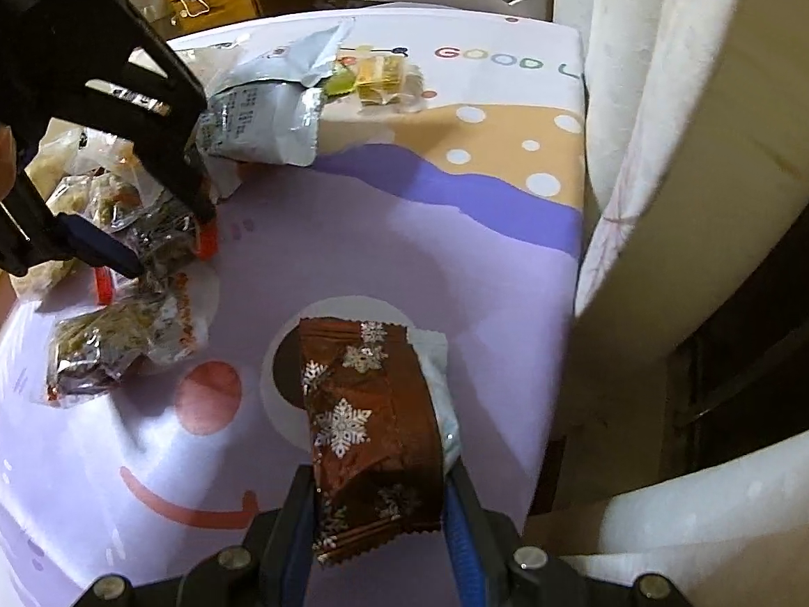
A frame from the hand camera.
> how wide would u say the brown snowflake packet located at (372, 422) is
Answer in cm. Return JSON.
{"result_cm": 3.4}
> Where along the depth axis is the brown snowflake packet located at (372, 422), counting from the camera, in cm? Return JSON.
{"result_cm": 11.7}
